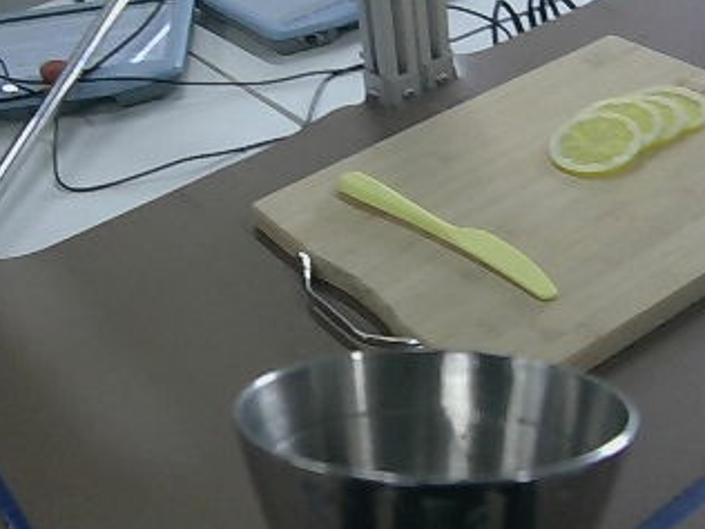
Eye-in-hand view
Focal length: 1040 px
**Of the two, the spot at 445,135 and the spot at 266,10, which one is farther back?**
The farther one is the spot at 266,10.

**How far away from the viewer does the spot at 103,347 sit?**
Roughly 0.58 meters.

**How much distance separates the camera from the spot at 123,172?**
About 0.94 meters.

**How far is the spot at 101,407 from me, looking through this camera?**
0.55 meters from the camera.

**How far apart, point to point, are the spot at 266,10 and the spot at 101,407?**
They're about 0.69 meters apart.

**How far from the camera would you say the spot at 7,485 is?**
Approximately 0.51 meters.

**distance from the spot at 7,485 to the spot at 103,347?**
It's about 0.10 meters.

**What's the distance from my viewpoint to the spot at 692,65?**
Maybe 0.73 meters.

